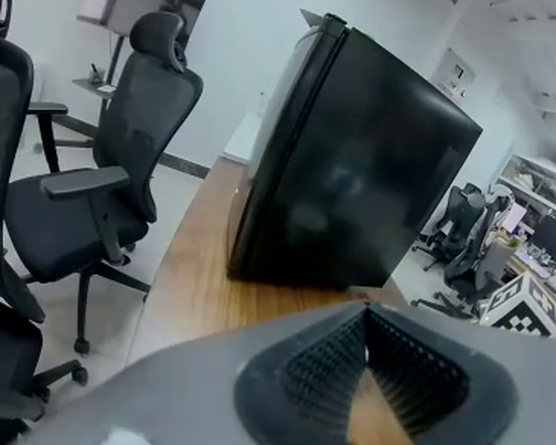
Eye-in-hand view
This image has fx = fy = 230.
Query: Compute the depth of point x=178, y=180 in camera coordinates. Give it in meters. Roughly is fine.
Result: 2.17 m, roughly.
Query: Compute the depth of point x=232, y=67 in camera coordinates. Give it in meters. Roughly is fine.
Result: 1.74 m, roughly.
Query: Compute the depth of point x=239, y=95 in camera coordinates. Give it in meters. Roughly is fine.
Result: 1.86 m, roughly.
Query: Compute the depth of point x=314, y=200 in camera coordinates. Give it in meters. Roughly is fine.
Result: 0.39 m, roughly.
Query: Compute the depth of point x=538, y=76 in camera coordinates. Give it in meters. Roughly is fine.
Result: 1.29 m, roughly.
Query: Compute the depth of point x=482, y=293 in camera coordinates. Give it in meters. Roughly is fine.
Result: 1.10 m, roughly.
